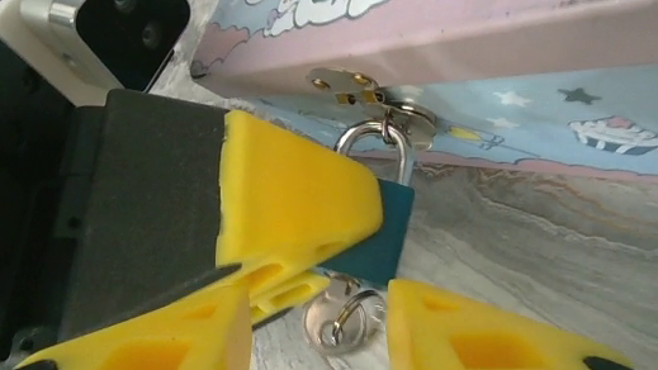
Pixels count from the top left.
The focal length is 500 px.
> How much further along its pointing direction must the tool tip go to reach the level of the tiny blue padlock at (369,262)? Answer in meters.
0.019 meters
> Compute the lateral displacement of the tiny blue padlock at (369,262) from the center of the fingertips. Answer in meters.
right: 0.012 meters
